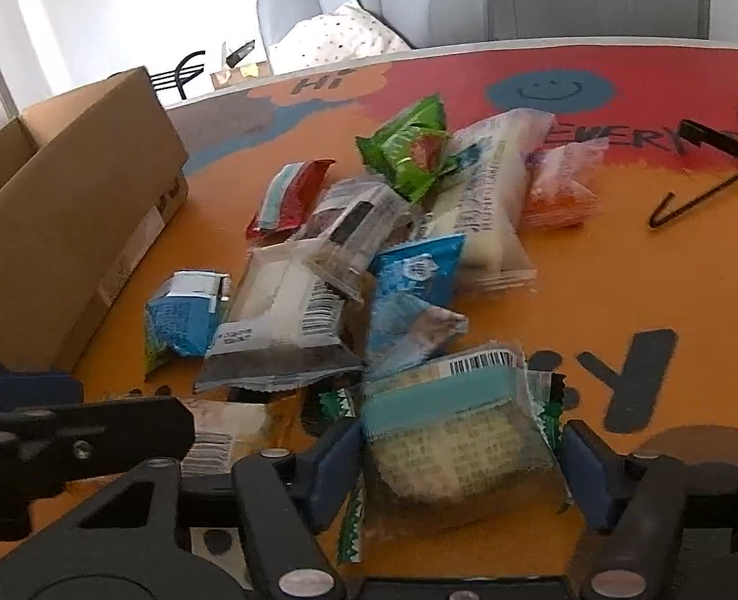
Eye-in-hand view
1. Give the depth of the box near (58, 232) relative to the camera. [metres] Digits only.
0.24
2. which of pixel (216, 373) and pixel (465, 84) does the camera see from farther away
pixel (465, 84)
3. Checking: how far is the teal label near (442, 400) from my camera right now? [metres] Digits only.
0.13
4. How much distance separates the camera from pixel (541, 406)? [metres] Digits only.
0.13
5. what's the gap in depth from pixel (558, 169) to pixel (283, 135)
[metres] Digits only.
0.16
